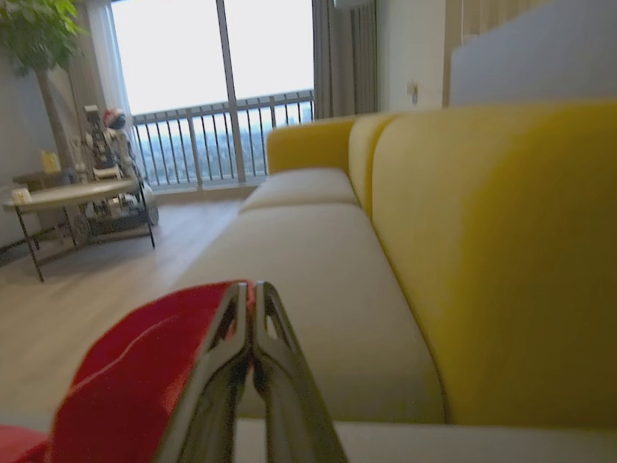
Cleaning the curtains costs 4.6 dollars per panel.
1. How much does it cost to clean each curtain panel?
It costs 4.6 dollars per panel.
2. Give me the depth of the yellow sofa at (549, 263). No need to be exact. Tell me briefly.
18 in.
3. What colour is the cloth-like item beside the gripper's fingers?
Red
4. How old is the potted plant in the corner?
Can't tell from the photo
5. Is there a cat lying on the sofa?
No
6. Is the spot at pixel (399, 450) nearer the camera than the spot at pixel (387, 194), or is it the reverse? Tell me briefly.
Going with the spot at pixel (399, 450).
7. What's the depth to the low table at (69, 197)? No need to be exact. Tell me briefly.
Depth: 70 in.
